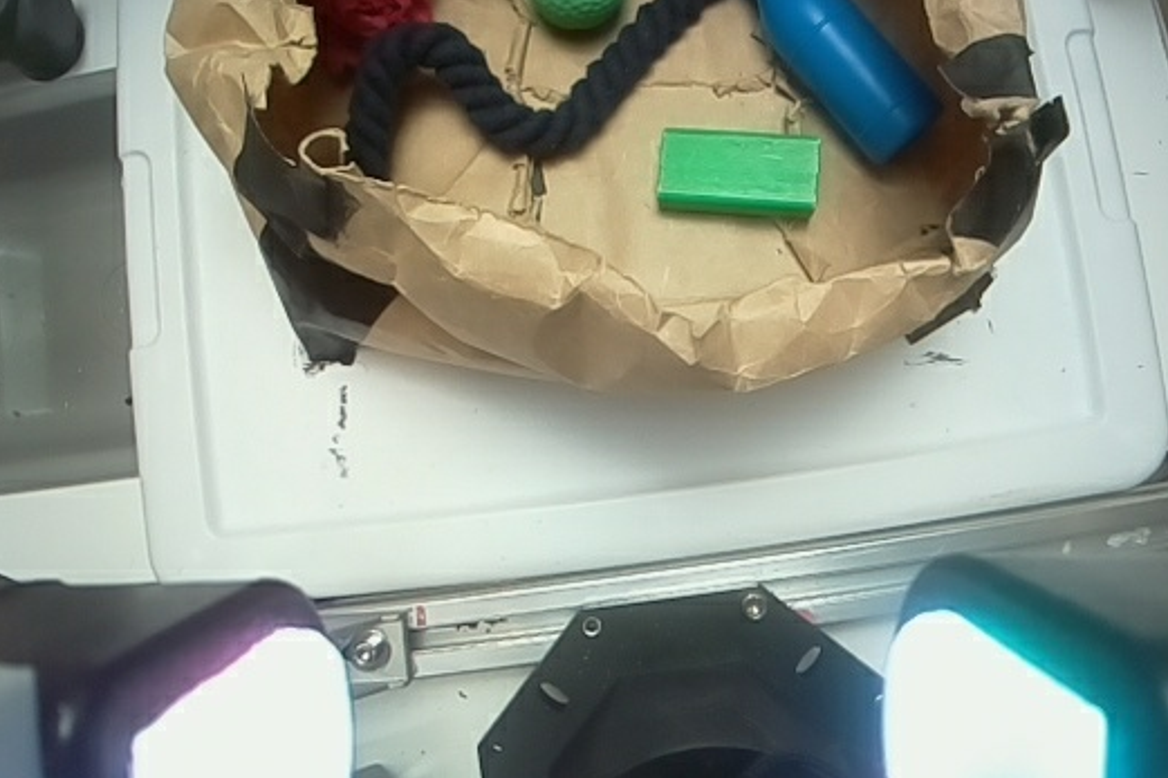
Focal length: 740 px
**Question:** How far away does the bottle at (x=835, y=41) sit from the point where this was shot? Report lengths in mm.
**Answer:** 272 millimetres

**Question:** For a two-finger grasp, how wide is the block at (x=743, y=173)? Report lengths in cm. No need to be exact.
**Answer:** 3 centimetres

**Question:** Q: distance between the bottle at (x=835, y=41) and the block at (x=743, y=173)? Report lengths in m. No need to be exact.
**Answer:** 0.06 metres

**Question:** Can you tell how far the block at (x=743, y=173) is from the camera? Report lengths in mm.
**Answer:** 281 millimetres

